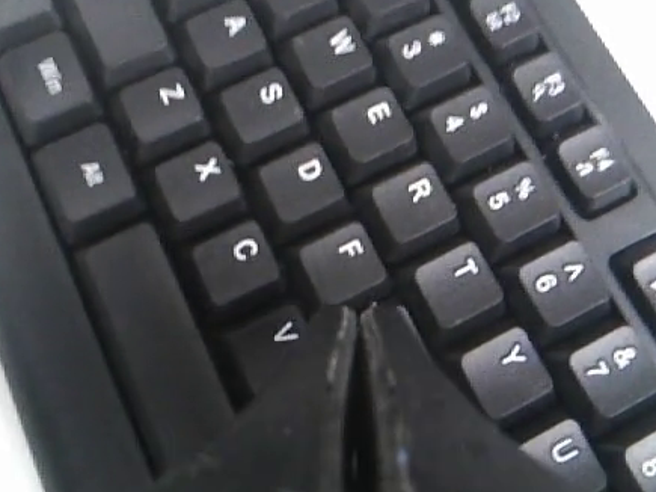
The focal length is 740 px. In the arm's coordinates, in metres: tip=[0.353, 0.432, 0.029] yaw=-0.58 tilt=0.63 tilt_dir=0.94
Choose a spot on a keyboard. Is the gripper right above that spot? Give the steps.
Keyboard: at (243, 95)
Going straight down, the gripper lands at: (348, 398)
Error right in the image ≈ -0.024 m
Error up in the image ≈ 0.062 m
Image right, in the arm's axes = (cos(yaw), sin(yaw)) = (cos(-0.58), sin(-0.58)) = (0.836, -0.548)
Image up, in the arm's axes = (-sin(yaw), cos(yaw)) = (0.548, 0.836)
Move = error right * image right + error up * image up = -0.024 * (0.836, -0.548) + 0.062 * (0.548, 0.836) = (0.014, 0.065) m
New position = tip + move = (0.353, 0.432) + (0.014, 0.065) = (0.367, 0.497) m
Distance to move = sqrt(0.014^2 + 0.065^2) = 0.066 m
Lined up (within 0.02 m)? 0.066 >= 0.02, so no
